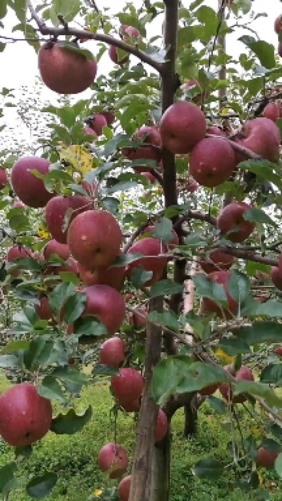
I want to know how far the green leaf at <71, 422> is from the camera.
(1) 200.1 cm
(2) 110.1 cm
(2)
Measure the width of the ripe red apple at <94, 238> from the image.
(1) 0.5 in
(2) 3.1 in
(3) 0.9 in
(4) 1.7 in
(2)
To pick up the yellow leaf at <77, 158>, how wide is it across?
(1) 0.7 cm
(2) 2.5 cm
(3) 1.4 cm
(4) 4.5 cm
(4)
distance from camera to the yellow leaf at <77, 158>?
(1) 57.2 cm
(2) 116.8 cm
(2)
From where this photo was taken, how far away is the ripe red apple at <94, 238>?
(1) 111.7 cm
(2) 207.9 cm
(1)
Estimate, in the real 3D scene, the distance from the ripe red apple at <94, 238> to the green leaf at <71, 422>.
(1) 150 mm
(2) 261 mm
(2)
